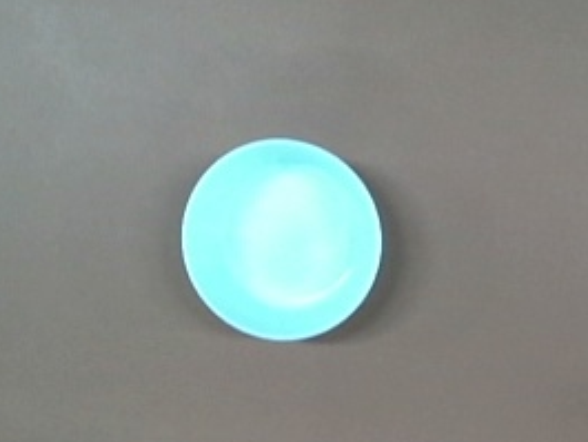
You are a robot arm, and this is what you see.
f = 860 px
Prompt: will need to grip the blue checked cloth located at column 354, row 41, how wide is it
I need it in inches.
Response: not found

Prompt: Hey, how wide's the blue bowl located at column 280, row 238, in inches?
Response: 4.8

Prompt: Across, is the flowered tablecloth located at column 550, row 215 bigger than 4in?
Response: no flowered tablecloth in this image

